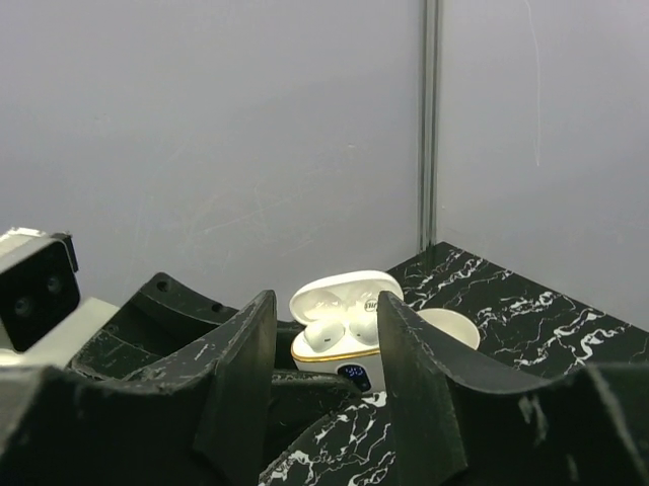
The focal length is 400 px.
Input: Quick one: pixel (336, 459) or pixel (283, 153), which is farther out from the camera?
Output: pixel (283, 153)
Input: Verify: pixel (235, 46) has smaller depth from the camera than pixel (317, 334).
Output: no
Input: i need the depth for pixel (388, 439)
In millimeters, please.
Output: 519 mm
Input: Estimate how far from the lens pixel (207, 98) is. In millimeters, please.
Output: 564 mm
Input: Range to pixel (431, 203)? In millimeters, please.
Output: 902 mm
